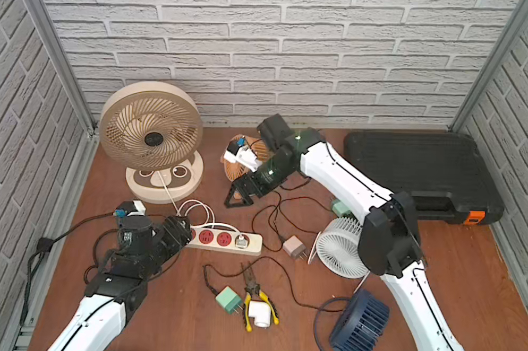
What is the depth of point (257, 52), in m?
1.062
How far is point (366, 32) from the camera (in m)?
1.012
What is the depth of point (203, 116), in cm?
123.7
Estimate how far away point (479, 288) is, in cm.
90.6
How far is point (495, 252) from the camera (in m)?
0.962
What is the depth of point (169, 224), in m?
0.781
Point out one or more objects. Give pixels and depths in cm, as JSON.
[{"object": "green plug adapter", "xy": [227, 298], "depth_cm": 85.8}, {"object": "navy fan black cable", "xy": [338, 297], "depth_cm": 88.6}, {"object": "pink plug adapter", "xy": [294, 246], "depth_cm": 94.6}, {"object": "navy blue desk fan", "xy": [359, 326], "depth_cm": 72.0}, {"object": "white plug adapter", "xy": [260, 310], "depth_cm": 84.2}, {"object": "large beige desk fan", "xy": [153, 130], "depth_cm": 87.1}]
